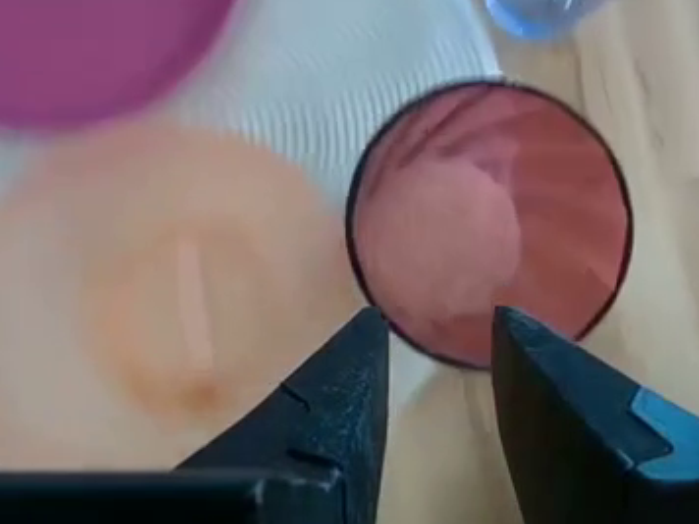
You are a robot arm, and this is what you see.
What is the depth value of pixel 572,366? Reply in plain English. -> Pixel 572,366 appears at a camera distance of 0.080 meters.
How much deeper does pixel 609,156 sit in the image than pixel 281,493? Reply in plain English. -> Pixel 609,156 is more remote from the camera than pixel 281,493 by 0.161 meters.
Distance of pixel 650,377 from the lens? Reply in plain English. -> The distance from the camera to pixel 650,377 comes out to 0.358 meters.
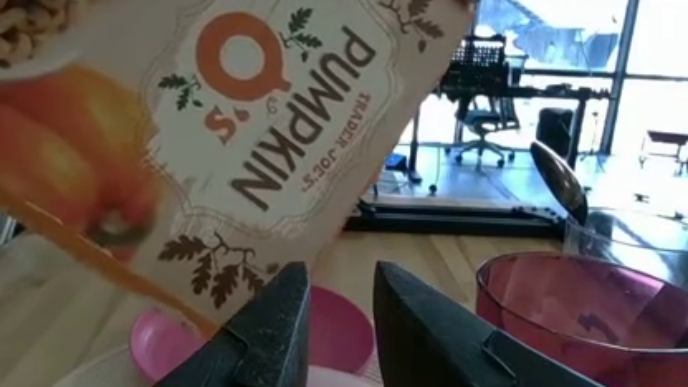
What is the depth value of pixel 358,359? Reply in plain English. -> Pixel 358,359 appears at a camera distance of 0.412 meters.
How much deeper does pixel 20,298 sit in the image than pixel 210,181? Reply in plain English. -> Pixel 20,298 is more remote from the camera than pixel 210,181 by 0.275 meters.
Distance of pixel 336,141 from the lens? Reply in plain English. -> The distance from the camera to pixel 336,141 comes out to 0.244 meters.
